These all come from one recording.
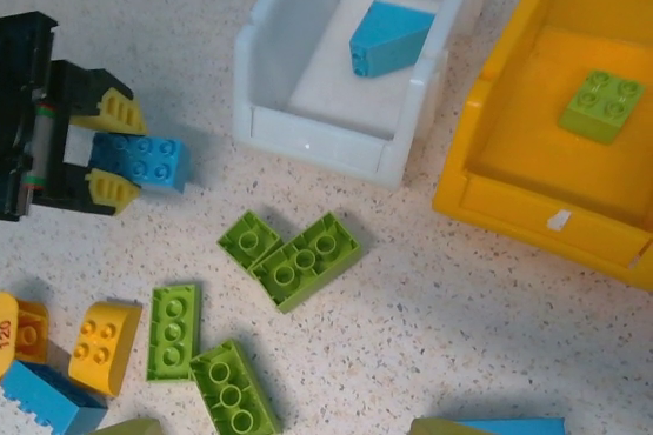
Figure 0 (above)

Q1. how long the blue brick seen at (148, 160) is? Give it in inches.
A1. close to 2.5 in

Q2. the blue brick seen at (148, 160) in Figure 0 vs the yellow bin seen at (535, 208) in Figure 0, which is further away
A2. The farther one is the blue brick.

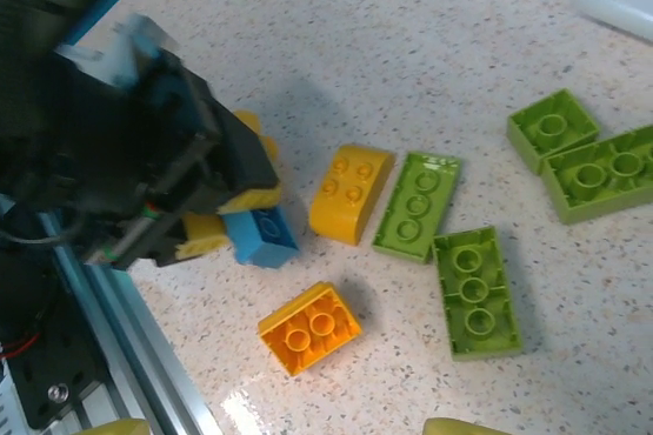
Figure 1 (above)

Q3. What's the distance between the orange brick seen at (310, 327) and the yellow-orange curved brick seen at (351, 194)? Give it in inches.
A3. Estimated: 3.3 in.

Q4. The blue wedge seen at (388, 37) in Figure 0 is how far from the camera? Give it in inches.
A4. Estimated at 12.1 in.

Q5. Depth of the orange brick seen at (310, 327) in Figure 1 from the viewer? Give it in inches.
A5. It's about 9.8 in away.

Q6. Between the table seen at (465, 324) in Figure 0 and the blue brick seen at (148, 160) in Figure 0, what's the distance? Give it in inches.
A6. Around 8.8 in.

